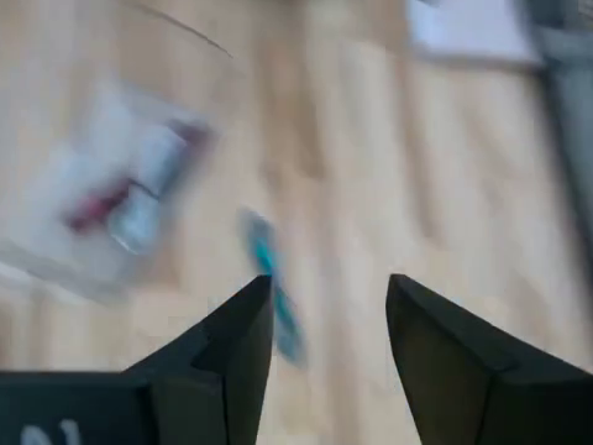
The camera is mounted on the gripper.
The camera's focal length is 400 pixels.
[INFO] the surface at x=287, y=94 distance to camera: 482 millimeters
[INFO] the surface at x=365, y=403 distance to camera: 403 millimeters
[INFO] the surface at x=56, y=21 distance to camera: 443 millimeters
